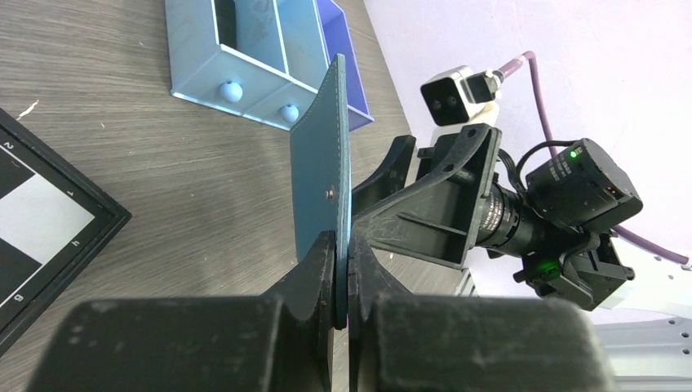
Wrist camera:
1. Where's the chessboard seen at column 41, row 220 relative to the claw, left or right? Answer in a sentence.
To center on the chessboard seen at column 41, row 220, the arm must translate left.
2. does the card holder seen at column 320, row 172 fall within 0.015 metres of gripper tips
no
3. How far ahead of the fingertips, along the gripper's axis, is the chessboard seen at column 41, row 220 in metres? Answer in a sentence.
For the fingertips to be even with the chessboard seen at column 41, row 220, the arm must advance 0.027 metres.
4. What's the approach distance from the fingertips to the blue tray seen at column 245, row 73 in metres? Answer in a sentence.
In the gripper's forward direction, the gap from the tips to the blue tray seen at column 245, row 73 measures 0.185 metres.
